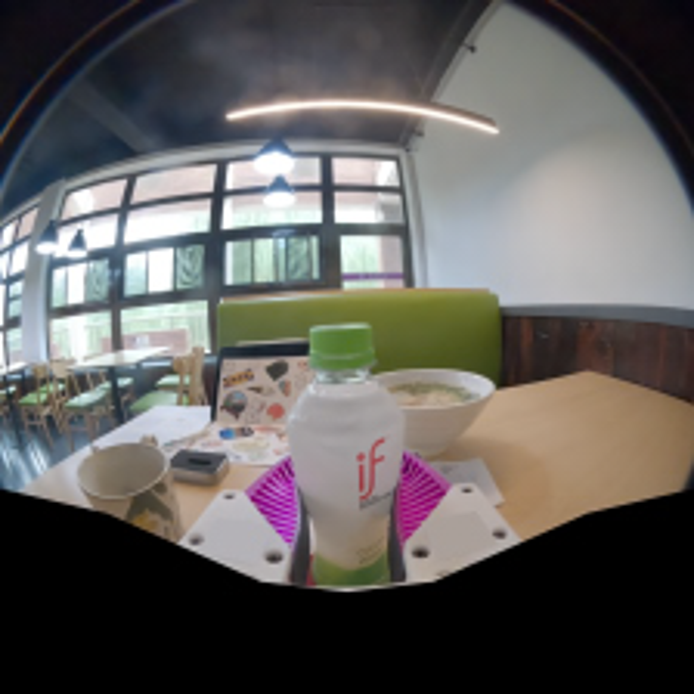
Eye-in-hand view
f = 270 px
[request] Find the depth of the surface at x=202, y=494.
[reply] From the viewpoint of this photo, the surface at x=202, y=494 is 0.26 meters away.
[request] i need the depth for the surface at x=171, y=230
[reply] The surface at x=171, y=230 has a depth from the camera of 2.51 meters.
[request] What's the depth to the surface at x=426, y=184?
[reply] The photo places the surface at x=426, y=184 at a depth of 2.51 meters.
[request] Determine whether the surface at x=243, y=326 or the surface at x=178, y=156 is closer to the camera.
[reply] Measured from the camera, the closer of the surface at x=243, y=326 and the surface at x=178, y=156 is the surface at x=243, y=326.
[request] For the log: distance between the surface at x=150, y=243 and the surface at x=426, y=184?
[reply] distance from the surface at x=150, y=243 to the surface at x=426, y=184 is roughly 3.28 meters
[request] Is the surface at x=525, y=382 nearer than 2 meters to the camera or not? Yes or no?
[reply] Yes
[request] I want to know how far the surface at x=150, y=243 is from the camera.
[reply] In camera coordinates, the surface at x=150, y=243 has a depth of 2.43 meters.
